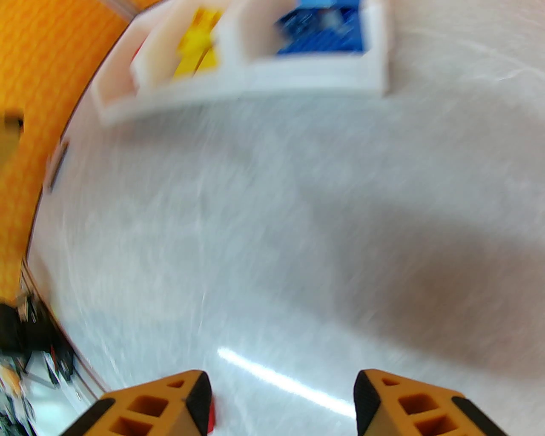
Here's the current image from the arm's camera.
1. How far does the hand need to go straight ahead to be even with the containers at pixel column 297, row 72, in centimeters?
16.1 cm
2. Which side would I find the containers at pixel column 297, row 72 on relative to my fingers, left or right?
right
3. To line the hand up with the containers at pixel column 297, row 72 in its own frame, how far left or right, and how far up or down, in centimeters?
1.4 cm to the right, 10.6 cm up
